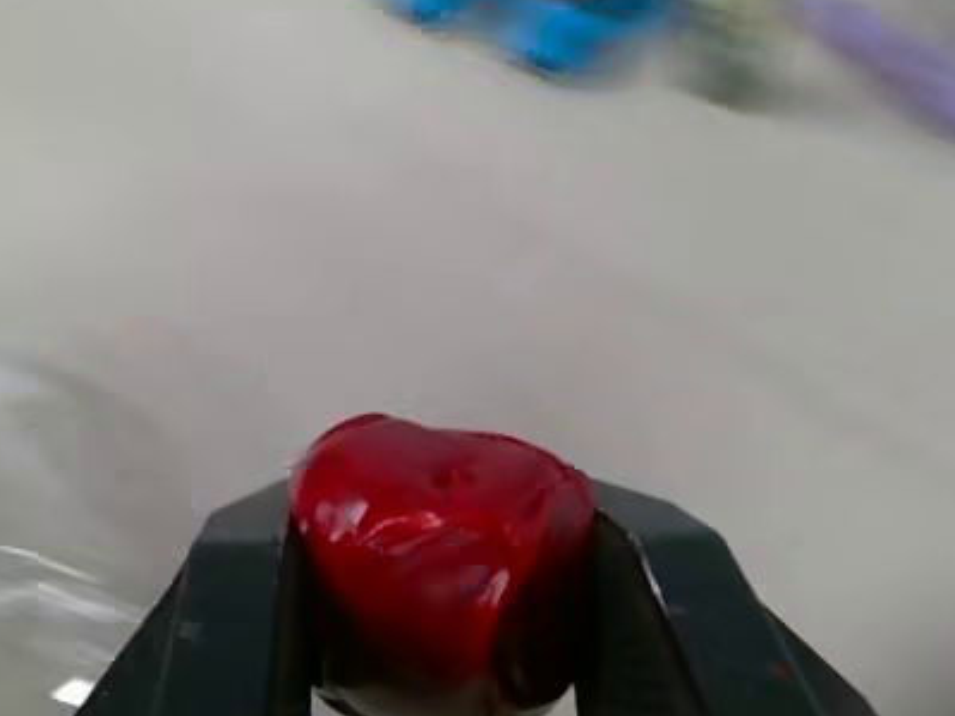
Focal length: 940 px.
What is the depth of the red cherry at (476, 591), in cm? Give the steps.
Real size: about 2.3 cm
Edge pixels: (310, 564), (579, 609)
Size in the image = sqrt((579 - 310)^2 + (609 - 564)^2) = 273 px
Distance = focal length * real size / size in the image = 940 * 2.3 / 273 = 7.9 cm
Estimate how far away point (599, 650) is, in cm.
7.8
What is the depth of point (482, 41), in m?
0.456
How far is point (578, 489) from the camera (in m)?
0.081
